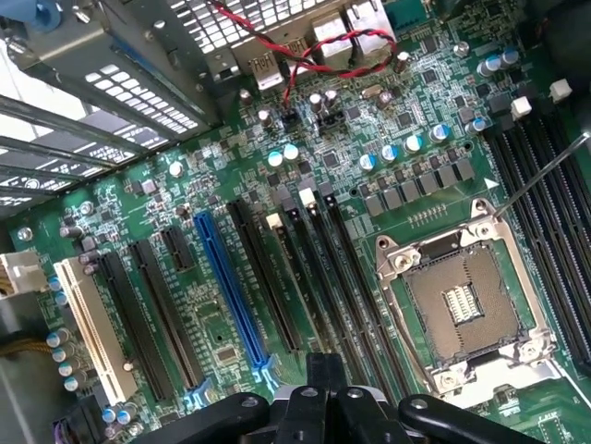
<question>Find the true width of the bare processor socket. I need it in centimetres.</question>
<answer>About 7.9 centimeters</answer>
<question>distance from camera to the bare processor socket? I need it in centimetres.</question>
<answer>About 20.1 centimeters</answer>
